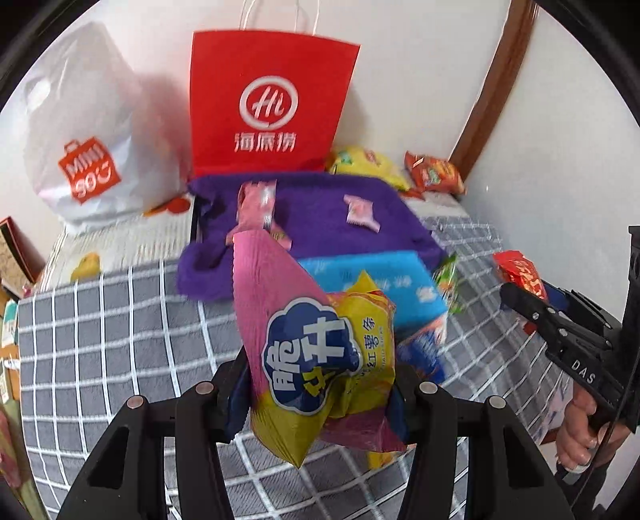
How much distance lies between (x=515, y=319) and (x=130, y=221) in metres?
0.65

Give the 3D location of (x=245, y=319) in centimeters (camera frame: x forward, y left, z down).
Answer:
(8.9, 2.6, 1.6)

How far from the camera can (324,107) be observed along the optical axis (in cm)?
30.6

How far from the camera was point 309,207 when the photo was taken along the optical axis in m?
0.37

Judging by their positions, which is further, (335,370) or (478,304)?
(478,304)

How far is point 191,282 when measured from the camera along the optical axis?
22.3 centimetres

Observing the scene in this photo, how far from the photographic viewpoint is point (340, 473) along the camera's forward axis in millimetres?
162

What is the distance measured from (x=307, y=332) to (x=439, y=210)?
1.706 feet

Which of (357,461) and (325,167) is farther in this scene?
(325,167)

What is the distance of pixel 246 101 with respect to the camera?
26.7 cm

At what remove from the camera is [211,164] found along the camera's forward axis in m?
0.33

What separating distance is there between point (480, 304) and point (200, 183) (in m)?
0.47

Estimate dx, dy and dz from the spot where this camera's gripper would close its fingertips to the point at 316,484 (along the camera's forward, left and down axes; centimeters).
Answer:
(2.2, -0.1, 13.8)

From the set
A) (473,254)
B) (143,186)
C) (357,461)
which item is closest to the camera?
(357,461)

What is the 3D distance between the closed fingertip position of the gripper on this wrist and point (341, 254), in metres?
0.20

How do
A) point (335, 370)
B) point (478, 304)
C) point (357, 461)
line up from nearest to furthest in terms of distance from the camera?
point (335, 370) < point (357, 461) < point (478, 304)

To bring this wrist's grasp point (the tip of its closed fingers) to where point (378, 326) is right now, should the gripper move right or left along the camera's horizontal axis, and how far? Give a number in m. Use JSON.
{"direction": "right", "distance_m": 0.022}

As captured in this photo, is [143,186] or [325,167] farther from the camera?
[325,167]

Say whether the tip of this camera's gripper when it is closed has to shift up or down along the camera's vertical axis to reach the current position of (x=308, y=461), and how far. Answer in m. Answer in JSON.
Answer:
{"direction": "down", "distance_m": 0.122}

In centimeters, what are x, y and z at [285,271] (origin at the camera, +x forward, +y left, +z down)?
(9.1, 1.1, -0.2)

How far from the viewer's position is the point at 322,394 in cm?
7.7

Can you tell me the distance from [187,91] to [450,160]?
2.327 ft

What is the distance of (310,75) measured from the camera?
10.09 inches

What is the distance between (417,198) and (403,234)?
0.19m

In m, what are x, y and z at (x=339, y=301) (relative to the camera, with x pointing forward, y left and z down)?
(0.086, -0.008, 0.008)

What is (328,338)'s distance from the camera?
0.254 feet

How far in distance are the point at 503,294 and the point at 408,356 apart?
102 mm
